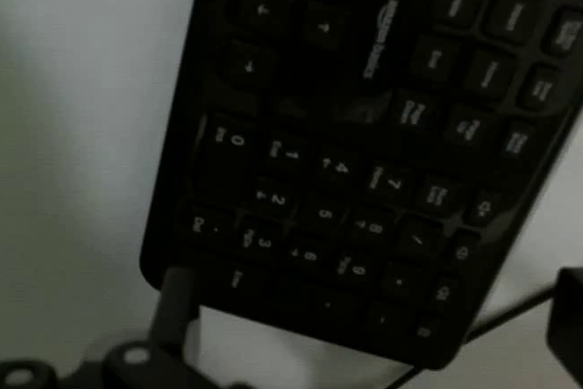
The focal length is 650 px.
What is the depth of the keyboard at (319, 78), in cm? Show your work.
True span ≈ 13.6 cm
Endpoints: (184, 46), (566, 138)
Span in the image = sqrt((566 - 184)^2 + (138 - 46)^2) = 393 px
Distance = focal length * true span / span in the image = 650 * 13.6 / 393 = 22.5 cm
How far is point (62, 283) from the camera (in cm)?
28.6
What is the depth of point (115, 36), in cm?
23.6
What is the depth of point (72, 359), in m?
0.30
